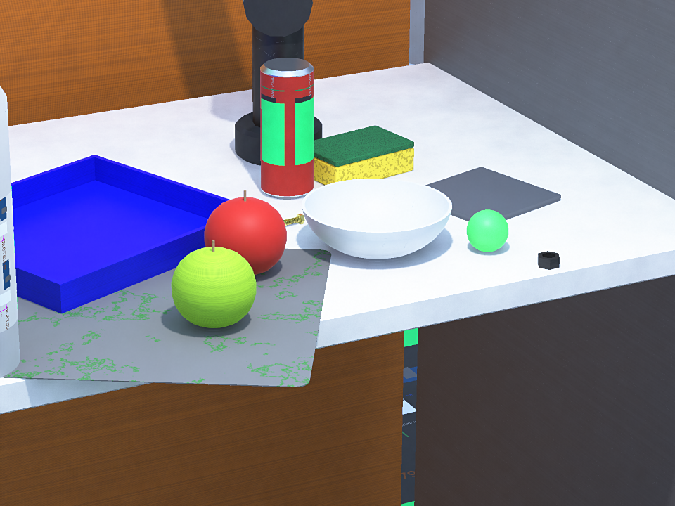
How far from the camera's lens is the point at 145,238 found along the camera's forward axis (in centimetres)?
222.3

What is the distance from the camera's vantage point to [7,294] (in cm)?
192.6

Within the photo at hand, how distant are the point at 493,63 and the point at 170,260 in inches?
23.93

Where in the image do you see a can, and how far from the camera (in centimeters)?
(287, 128), 230.0 centimeters

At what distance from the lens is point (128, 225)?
2.253 m

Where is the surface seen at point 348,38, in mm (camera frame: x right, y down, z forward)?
(13, -256, 2790)

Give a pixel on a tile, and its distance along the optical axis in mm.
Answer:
(492, 194), 2332 mm

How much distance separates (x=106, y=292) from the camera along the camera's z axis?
82.75 inches

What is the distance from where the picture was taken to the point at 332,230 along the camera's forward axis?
2148 mm

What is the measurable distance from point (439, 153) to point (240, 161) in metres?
0.210

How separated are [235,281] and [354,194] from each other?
287 mm

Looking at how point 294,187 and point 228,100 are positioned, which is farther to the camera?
point 228,100

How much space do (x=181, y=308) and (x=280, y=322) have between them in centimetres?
9.2

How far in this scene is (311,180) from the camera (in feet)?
7.668

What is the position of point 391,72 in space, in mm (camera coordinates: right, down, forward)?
(63, -211, 2720)

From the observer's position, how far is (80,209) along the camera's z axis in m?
2.294

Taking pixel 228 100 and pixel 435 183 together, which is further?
pixel 228 100

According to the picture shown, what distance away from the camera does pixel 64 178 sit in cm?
233.5
